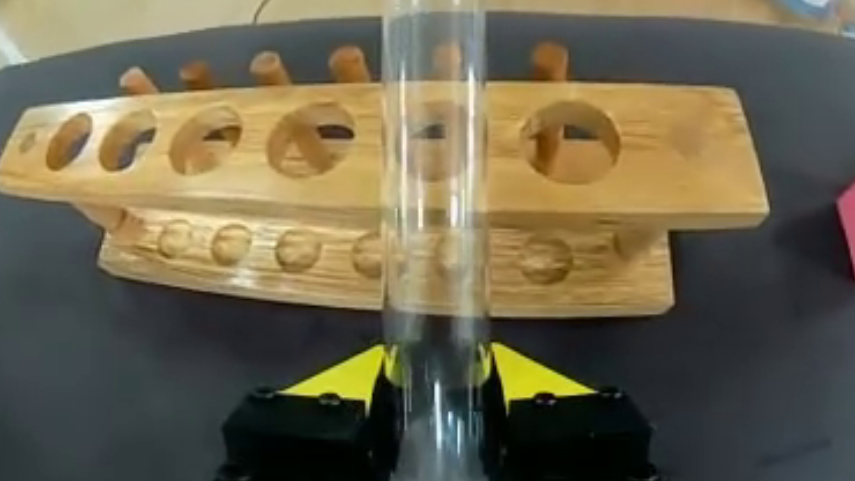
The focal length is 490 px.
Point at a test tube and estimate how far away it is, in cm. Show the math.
Pixel: (433, 225)
Opposite edges: (385, 293), (487, 292)
Apparent size = √((487 - 385)² + (293 - 292)²) = 102 px
Physical size ≈ 2.0 cm
Distance from the camera = focal length × physical size / apparent size = 490 × 2.0 / 102 = 9.6 cm
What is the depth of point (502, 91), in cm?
11.3
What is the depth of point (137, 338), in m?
0.17
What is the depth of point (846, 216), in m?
0.16
